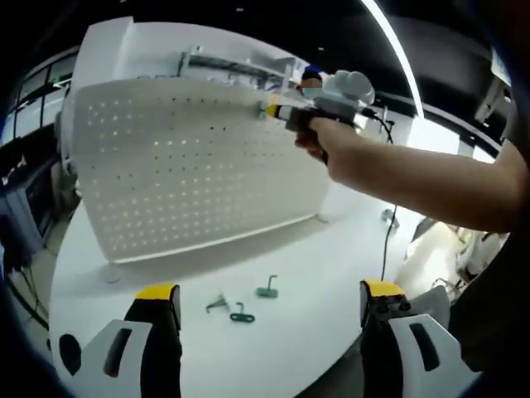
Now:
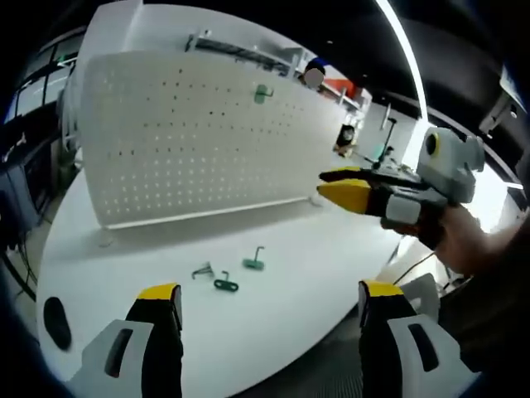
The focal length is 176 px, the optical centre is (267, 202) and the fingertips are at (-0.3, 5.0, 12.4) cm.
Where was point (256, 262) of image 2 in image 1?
[269, 290]
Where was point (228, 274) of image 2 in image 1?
[243, 305]
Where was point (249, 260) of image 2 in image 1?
[262, 289]
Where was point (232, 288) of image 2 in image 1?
[248, 320]
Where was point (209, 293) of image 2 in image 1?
[224, 326]
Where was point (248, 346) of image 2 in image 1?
[267, 374]
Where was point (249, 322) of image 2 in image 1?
[267, 351]
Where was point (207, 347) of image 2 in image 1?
[225, 377]
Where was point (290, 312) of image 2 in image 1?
[306, 338]
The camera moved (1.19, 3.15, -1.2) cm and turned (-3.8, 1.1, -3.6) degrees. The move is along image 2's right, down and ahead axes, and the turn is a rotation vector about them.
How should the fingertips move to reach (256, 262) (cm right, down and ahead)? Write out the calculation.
In image 1: (269, 290)
Lens distortion: too large to triangulate
Depth ≈ 34.9 cm
Right of the camera ≈ -2.4 cm
Down from the camera ≈ 12.3 cm
Offset = (right, down, depth) − fingertips = (-2.4, 12.3, 34.9) − (-0.3, 5.0, 12.4) = (-2.1, 7.3, 22.5) cm
Between the fingers? no
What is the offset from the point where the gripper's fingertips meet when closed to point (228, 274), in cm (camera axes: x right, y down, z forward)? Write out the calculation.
In image 1: (243, 305)
Lens distortion: too large to triangulate
Depth ≈ 31.1 cm
Right of the camera ≈ -7.4 cm
Down from the camera ≈ 13.7 cm
Offset = (right, down, depth) − fingertips = (-7.4, 13.7, 31.1) − (-0.3, 5.0, 12.4) = (-7.1, 8.7, 18.7) cm
Between the fingers? no
